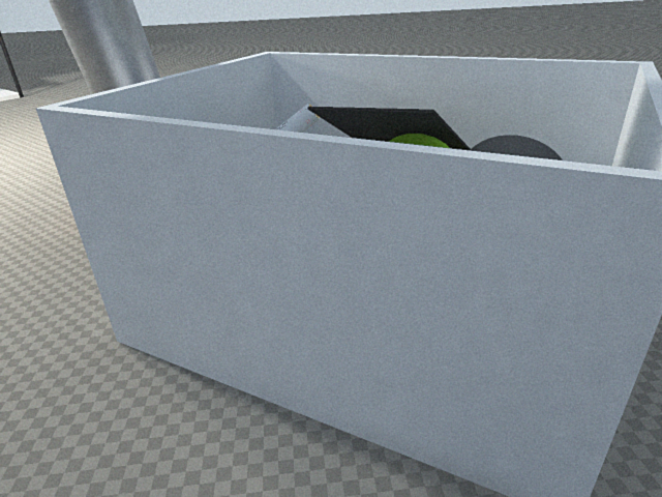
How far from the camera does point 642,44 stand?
6.652ft

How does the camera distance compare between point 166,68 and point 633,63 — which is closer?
point 633,63

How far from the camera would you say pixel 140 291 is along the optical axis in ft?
1.270

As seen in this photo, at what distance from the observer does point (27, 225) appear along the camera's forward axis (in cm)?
68.0

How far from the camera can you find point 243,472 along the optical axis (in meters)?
0.321

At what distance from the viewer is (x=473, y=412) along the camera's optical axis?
0.280 meters

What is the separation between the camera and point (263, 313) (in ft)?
1.073

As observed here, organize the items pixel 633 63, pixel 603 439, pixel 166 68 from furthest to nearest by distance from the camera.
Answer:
pixel 166 68 > pixel 633 63 > pixel 603 439

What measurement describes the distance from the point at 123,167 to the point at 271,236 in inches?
4.82

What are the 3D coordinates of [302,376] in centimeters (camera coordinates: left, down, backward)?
(2.1, 9.3, -34.0)

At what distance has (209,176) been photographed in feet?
0.949

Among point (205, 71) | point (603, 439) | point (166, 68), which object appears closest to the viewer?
point (603, 439)

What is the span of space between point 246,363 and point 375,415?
0.358 feet

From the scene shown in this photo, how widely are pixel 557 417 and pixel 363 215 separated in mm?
152

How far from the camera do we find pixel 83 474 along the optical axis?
0.325 m

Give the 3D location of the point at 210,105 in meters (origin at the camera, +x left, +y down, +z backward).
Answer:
(0.125, -0.149, -0.484)

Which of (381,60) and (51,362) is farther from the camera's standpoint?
(381,60)

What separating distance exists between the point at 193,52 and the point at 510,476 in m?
2.550

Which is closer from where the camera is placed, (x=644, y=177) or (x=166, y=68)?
(x=644, y=177)

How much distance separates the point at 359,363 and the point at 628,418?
0.213m

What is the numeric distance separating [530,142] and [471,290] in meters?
0.126

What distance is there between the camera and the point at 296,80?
55.5 centimetres

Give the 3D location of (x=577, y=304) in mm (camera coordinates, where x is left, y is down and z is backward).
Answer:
(-116, 26, -218)
